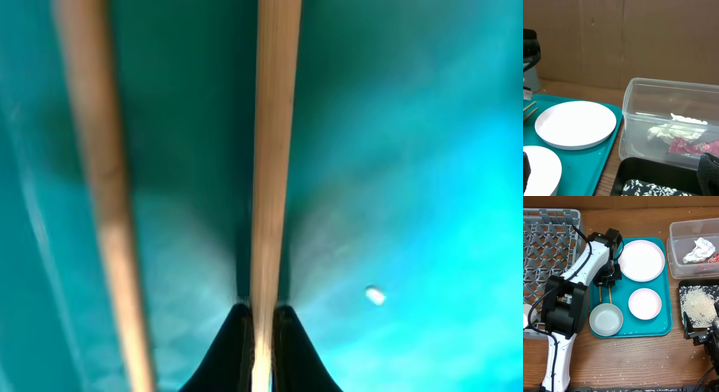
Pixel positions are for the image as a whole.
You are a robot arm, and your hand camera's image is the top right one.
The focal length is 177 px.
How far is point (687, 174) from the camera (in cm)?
27.1
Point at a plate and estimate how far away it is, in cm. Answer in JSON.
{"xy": [576, 124], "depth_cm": 42.8}
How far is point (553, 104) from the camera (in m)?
0.524
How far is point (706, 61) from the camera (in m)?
0.531
